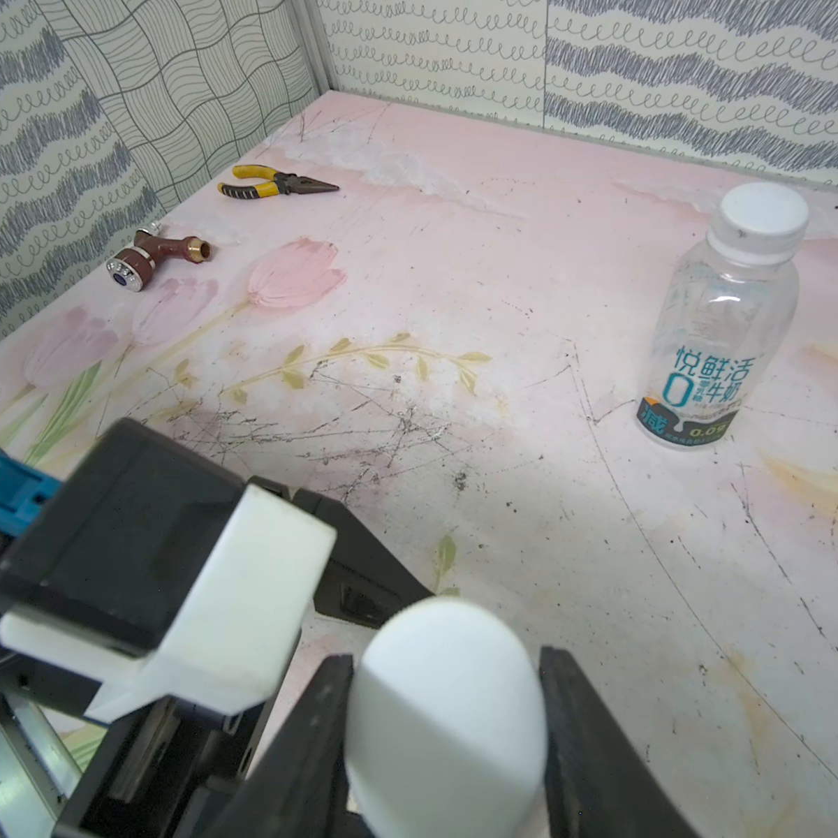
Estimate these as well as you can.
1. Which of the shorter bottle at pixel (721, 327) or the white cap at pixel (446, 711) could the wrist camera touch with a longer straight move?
The shorter bottle.
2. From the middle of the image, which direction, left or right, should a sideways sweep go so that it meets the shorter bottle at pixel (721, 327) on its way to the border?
Right.
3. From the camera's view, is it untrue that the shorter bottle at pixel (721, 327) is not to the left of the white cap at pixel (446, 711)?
No.
